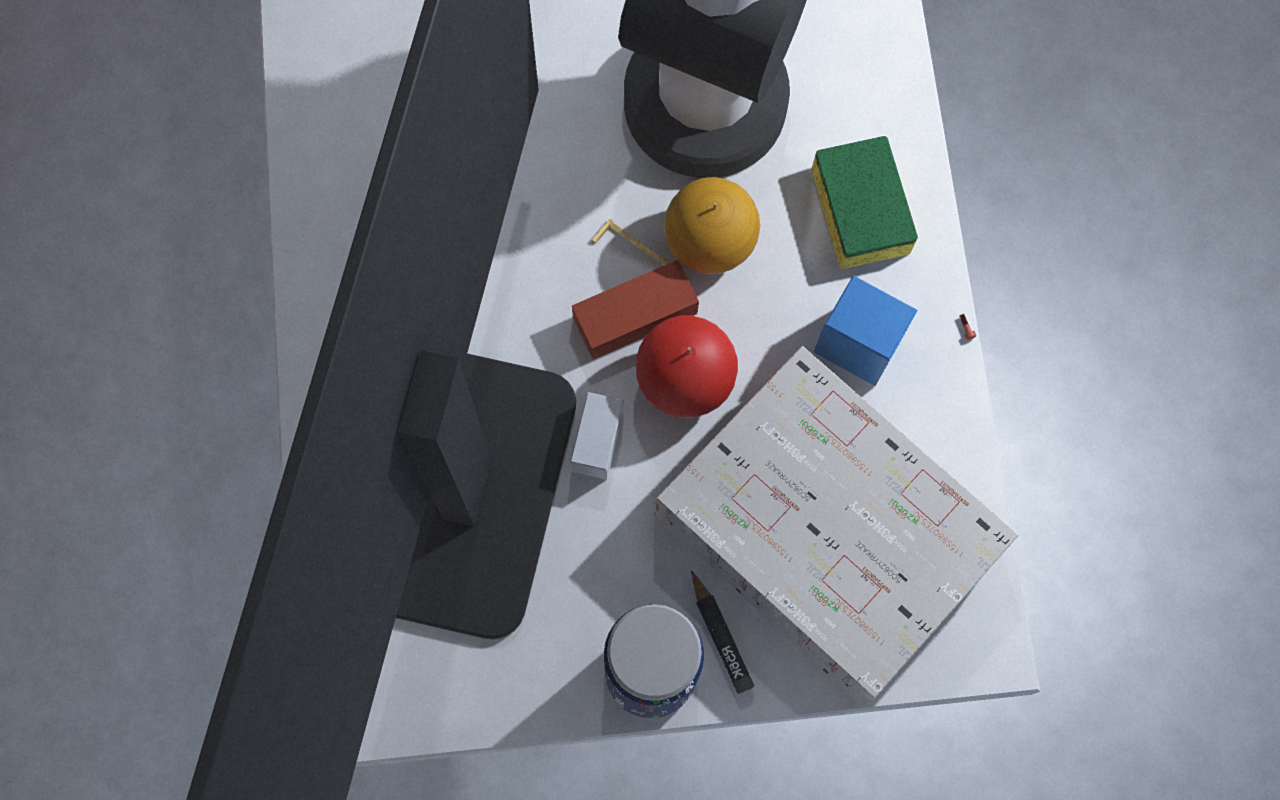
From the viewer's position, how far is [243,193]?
230.5 cm

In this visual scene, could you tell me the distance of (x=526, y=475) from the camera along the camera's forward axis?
4.152ft

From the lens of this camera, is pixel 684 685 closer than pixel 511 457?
Yes

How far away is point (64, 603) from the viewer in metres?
2.14

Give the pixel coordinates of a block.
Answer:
[597,435]

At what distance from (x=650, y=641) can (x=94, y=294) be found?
4.682 feet

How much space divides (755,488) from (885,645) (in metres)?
0.15

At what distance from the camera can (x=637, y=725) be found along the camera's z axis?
122.3 cm

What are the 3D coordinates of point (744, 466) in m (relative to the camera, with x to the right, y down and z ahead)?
(0.080, 0.051, 1.215)

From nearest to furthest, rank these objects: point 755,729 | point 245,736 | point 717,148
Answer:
point 245,736 < point 717,148 < point 755,729

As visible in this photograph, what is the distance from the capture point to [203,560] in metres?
2.16

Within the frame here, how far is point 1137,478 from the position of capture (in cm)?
220.5

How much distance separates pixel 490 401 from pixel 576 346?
8.5 centimetres

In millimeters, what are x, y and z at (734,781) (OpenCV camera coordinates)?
(124, 499, 2086)

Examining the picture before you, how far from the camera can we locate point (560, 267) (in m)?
1.32

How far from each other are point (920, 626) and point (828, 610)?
2.71 inches

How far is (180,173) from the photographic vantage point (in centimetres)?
231.2

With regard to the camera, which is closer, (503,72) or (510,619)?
(503,72)

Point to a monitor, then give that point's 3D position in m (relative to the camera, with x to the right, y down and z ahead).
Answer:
(400, 433), at (-0.150, 0.021, 0.998)
